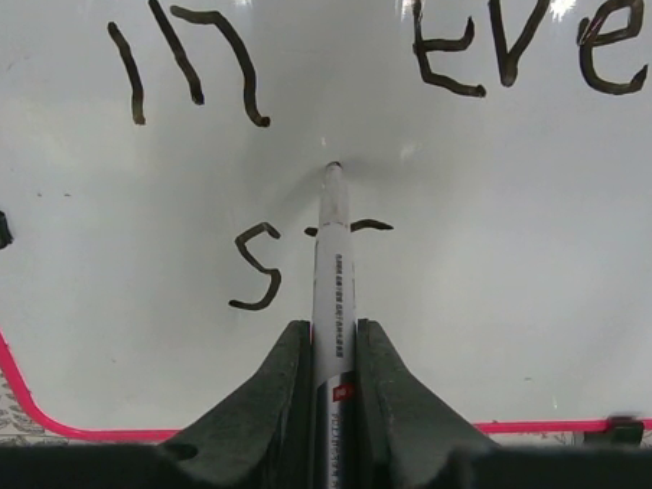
How far is the point at 178,476 from where the picture was taken? Roughly is fine. Write numbers in words. Answer: Forty millimetres.
Given the point at 455,384 and the point at 512,263, return the one closer to the camera. Answer: The point at 512,263.
Is the point at 307,58 more remote from the camera than the point at 91,410? Return a boolean. Answer: False
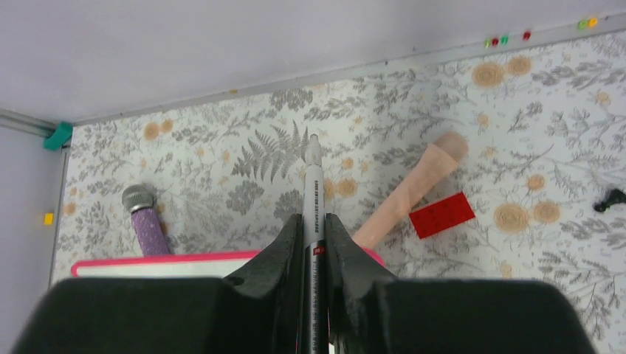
How far is the point at 74,258 from where the picture was taken? Roughly is fine. Write numbers in words. Answer: Six hundred fifty-five millimetres.
Given the point at 272,75 and the point at 416,34, return the one closer to the camera. Answer: The point at 416,34.
Is the point at 97,134 more remote from the camera than the point at 528,179? Return a boolean. Answer: True
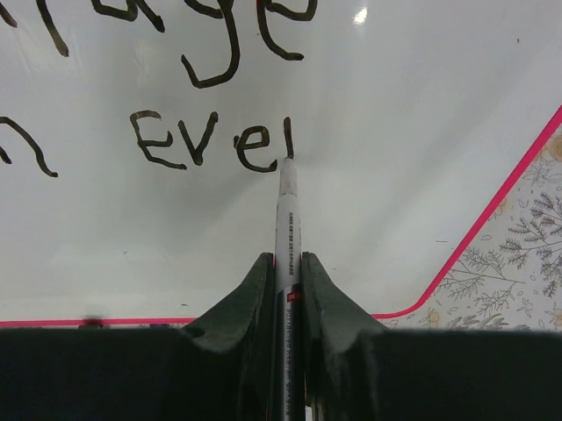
How far is the point at 164,366 from where the picture was taken? Roughly is fine. Write numbers in words. Answer: Thirty-three millimetres.
Given the point at 340,231 and the point at 128,100, return the one closer to the camera. Answer: The point at 128,100.
Is the point at 411,193 more remote from the camera than the point at 342,29? Return a boolean. Answer: True
